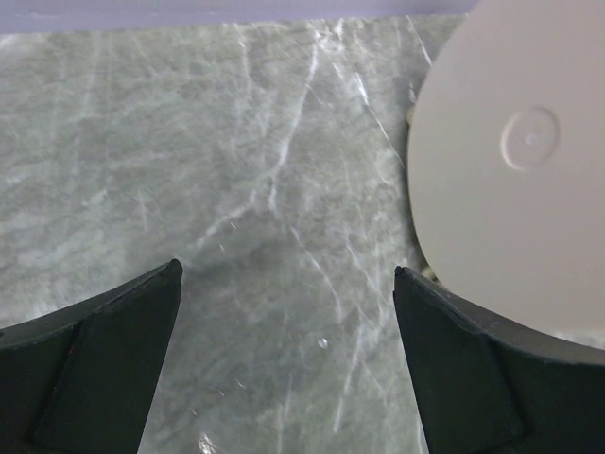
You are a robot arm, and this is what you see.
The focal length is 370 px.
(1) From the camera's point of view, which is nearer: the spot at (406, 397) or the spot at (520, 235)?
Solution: Should be the spot at (520, 235).
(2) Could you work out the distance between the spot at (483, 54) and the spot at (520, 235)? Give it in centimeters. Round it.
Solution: roughly 13 cm
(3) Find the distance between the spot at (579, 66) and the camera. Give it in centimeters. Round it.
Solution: Depth: 19 cm.
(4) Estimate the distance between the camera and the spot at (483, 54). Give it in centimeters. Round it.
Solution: It's about 25 cm away.
